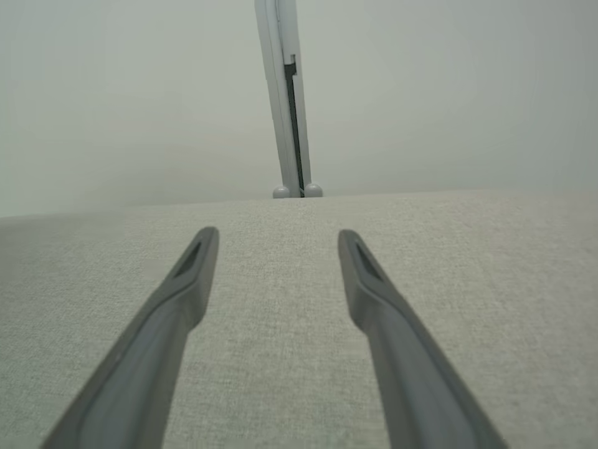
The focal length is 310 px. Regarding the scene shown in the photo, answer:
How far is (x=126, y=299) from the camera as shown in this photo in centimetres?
24.1

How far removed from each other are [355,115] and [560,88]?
34.0cm

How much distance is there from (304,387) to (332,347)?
0.030 meters

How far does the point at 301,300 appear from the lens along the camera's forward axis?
223 mm

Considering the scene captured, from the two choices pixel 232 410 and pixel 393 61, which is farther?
pixel 393 61

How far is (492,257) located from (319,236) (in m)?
0.141

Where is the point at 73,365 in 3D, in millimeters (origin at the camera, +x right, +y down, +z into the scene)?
(-151, 94, 194)

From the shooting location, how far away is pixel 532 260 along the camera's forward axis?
23.9cm

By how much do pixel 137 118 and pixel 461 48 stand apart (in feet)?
2.077

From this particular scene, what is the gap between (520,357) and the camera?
0.572 ft

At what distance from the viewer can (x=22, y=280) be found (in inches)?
11.09

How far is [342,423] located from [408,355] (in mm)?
113

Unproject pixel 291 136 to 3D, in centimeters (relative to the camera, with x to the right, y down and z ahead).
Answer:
(-1.7, -17.9, 62.5)

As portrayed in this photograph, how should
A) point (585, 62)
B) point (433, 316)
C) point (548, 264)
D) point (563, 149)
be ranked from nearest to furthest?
point (433, 316)
point (548, 264)
point (585, 62)
point (563, 149)

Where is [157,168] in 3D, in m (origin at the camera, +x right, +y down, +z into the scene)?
(-0.333, -0.132, 0.700)

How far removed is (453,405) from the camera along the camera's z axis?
0.057 metres

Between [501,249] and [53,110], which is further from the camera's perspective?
[53,110]

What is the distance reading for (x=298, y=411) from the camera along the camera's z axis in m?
0.160

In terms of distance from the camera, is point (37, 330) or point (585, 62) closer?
point (37, 330)

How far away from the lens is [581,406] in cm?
15.0

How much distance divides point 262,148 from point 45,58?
49.6cm

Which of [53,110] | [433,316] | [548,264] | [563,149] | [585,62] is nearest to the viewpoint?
[433,316]

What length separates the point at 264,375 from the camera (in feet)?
0.583
